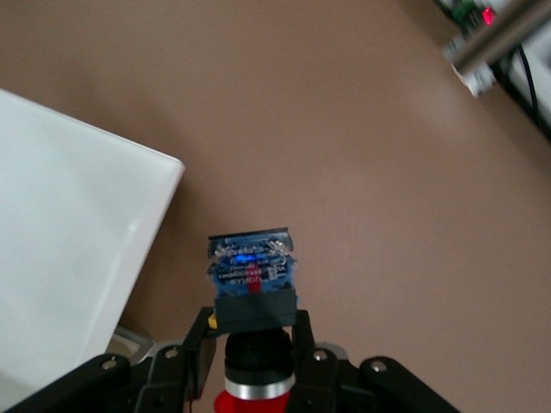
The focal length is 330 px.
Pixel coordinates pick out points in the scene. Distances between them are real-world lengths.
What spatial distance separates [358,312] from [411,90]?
1.037 ft

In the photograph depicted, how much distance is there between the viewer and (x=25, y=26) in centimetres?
47.5

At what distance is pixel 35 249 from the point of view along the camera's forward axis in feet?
1.052

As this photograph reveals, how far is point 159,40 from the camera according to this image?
1.547ft

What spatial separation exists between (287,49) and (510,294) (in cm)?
45.6

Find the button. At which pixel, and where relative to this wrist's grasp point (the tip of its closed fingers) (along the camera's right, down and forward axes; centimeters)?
(252, 297), offset (0.1, -2.4, -3.3)

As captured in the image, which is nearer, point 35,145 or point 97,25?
point 35,145

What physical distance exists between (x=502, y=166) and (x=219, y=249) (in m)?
0.467

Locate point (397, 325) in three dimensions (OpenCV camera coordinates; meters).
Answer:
(0.162, 0.159, 0.448)

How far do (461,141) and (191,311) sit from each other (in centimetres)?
43.8

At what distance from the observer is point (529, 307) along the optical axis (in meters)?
0.446

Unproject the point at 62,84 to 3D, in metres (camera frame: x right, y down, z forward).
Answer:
(-0.307, -0.176, 0.470)

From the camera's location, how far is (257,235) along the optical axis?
143 mm

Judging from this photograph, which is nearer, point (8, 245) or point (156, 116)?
point (8, 245)

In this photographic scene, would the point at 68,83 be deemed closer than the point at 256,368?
No

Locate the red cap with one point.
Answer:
(250, 403)

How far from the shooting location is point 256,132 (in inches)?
18.23

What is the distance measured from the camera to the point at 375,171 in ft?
1.504

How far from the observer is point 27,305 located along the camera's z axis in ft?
1.052
